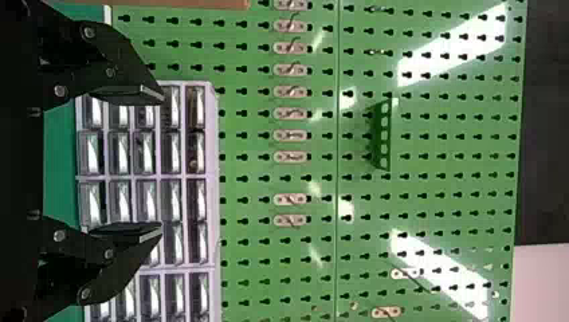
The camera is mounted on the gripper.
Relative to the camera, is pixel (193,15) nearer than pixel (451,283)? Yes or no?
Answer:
yes
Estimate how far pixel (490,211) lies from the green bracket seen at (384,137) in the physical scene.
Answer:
~41.8 cm
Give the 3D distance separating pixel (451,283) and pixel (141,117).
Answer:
~92.4 cm
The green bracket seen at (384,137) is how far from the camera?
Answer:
~73.5 cm
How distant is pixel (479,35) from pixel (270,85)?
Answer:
~60.4 cm
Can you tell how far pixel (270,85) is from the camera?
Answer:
~73.9 cm
